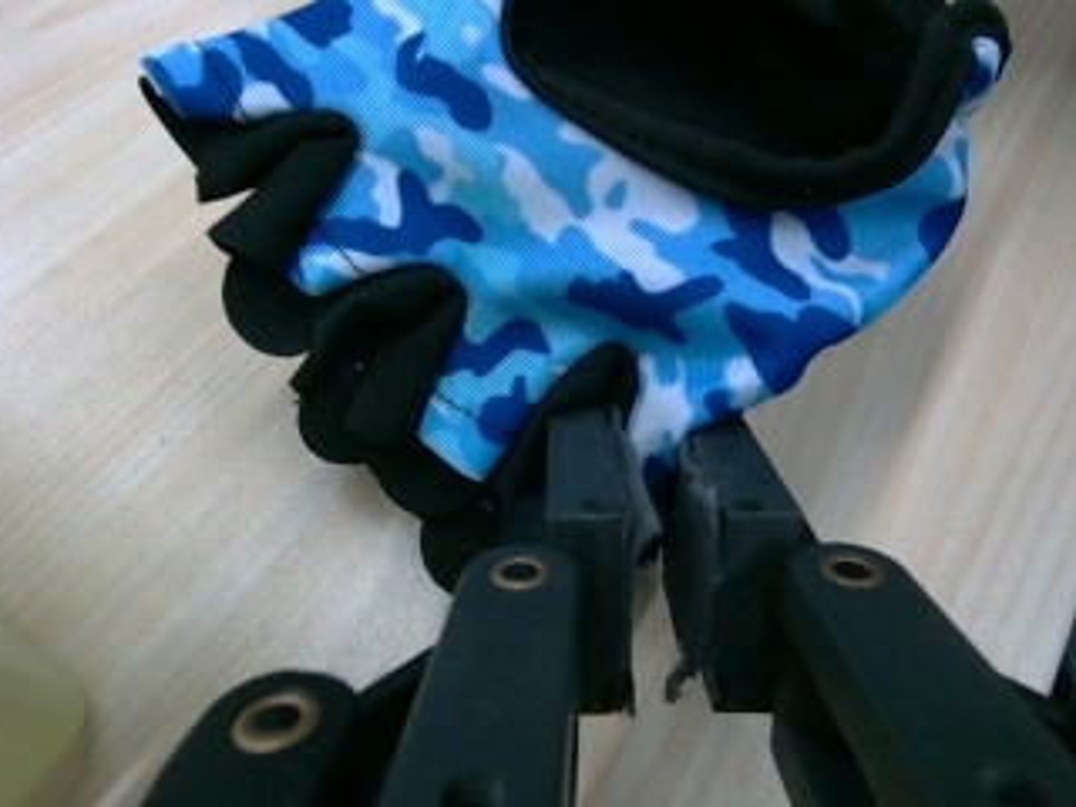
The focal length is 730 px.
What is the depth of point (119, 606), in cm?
11.4
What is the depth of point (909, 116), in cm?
8.3
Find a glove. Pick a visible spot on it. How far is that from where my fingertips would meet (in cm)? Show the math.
Where the fingertips would meet: at (644, 452), depth: about 11.4 cm
Glove: at (600, 200), depth: about 8.9 cm
Ahead = object depth - fingertip depth = 8.9 - 11.4 = -2.5 cm
Right of the fingertips: about -0.7 cm
Down from the fingertips: about -3.2 cm
Total distance = sqrt(ahead^2 + right^2 + down^2) = sqrt((-2.5)^2 + (-0.7)^2 + (-3.2)^2) = 4.1 cm
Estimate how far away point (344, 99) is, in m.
0.088
